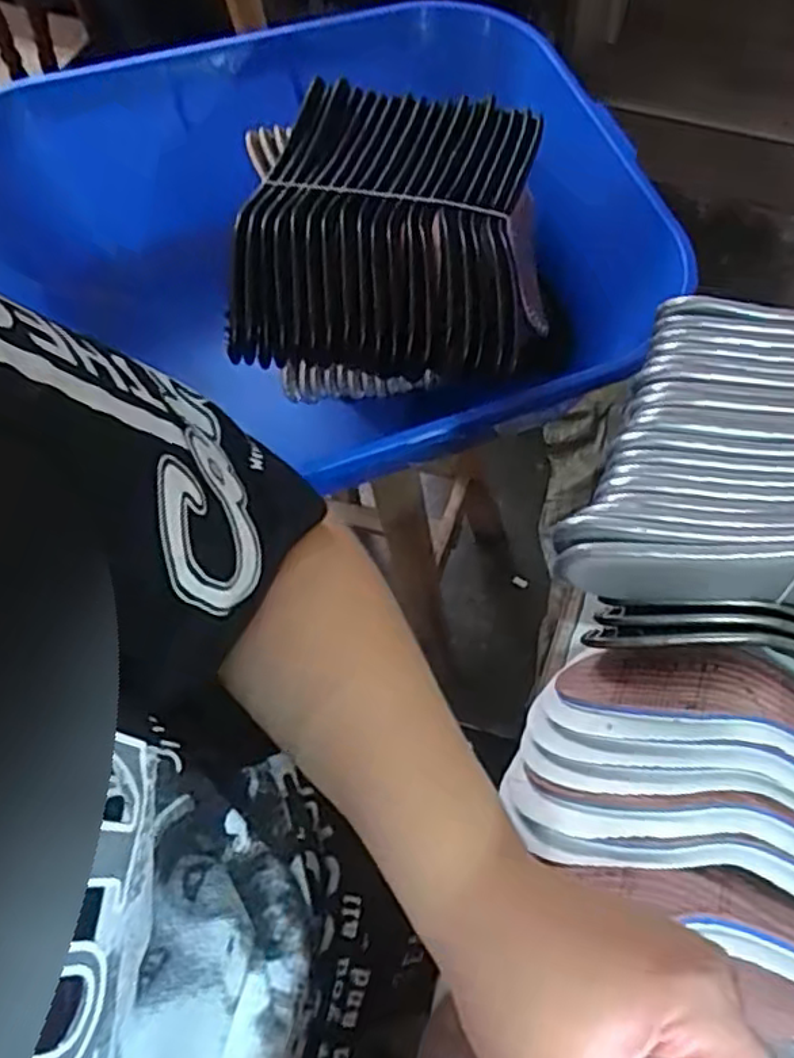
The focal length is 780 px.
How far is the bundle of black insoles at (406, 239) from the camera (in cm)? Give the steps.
Endpoints: (226, 325), (549, 323)
Physical size ≈ 24.8 cm
Size in pixels = √((549 - 226)² + (325 - 323)²) = 323 px
Distance = focal length × physical size / size in pixels = 780 × 24.8 / 323 = 59.9 cm
